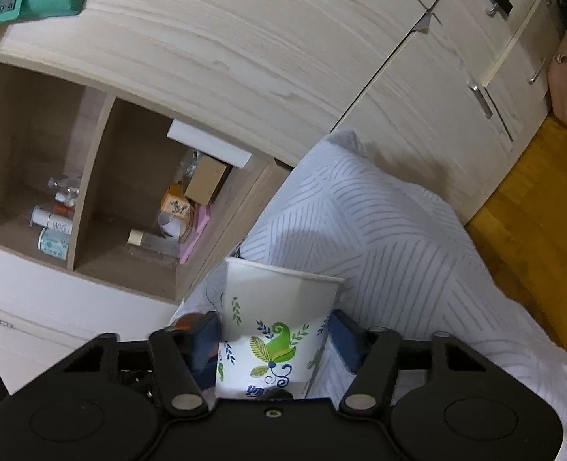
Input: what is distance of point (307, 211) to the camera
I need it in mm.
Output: 214 mm
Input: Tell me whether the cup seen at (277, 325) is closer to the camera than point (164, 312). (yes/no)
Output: Yes
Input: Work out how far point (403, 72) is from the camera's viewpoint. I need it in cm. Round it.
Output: 42 cm
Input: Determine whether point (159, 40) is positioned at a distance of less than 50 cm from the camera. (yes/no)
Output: Yes
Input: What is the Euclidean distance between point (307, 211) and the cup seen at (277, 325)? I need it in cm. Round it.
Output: 11 cm
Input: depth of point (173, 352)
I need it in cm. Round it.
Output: 8 cm
